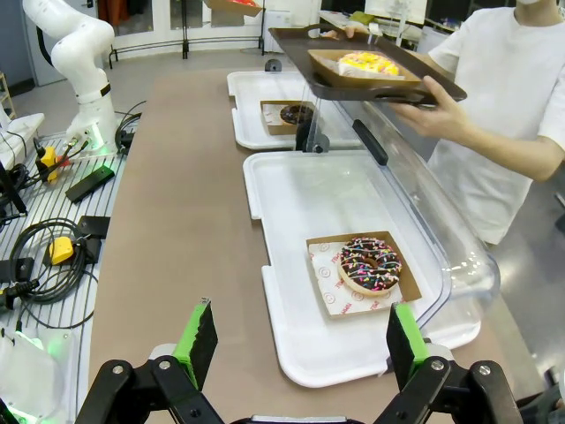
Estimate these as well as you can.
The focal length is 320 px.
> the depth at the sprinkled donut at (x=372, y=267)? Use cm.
The camera is 43.7 centimetres from the sprinkled donut at (x=372, y=267).
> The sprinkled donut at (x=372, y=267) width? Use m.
Probably around 0.093 metres.
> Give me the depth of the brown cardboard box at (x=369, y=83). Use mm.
Roughly 431 millimetres.
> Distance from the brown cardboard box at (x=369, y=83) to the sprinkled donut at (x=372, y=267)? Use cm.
Best guess: 26.7 centimetres.
